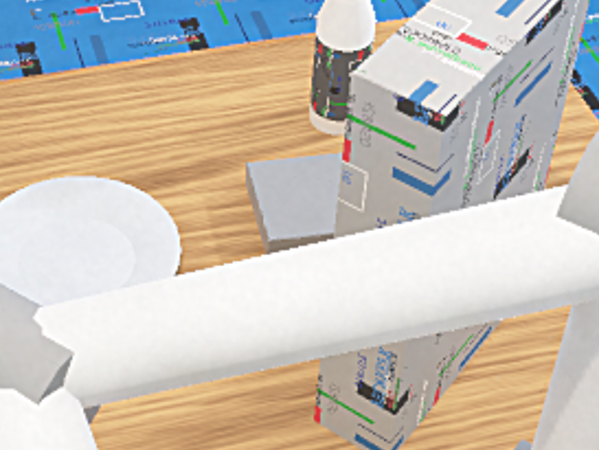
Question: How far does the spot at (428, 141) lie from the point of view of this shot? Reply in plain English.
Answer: Looking through the camera, the spot at (428, 141) is about 0.745 m away.

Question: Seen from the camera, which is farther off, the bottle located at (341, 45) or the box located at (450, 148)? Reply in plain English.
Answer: When the bottle located at (341, 45) and the box located at (450, 148) are compared by camera distance, the farther is the bottle.

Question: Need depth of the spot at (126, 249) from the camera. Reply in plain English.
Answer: The spot at (126, 249) sits 1.053 m from the camera.

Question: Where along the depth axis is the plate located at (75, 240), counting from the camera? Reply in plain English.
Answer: The depth of the plate located at (75, 240) is 1.056 m.

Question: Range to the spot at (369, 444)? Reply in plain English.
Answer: The spot at (369, 444) sits 0.937 m from the camera.

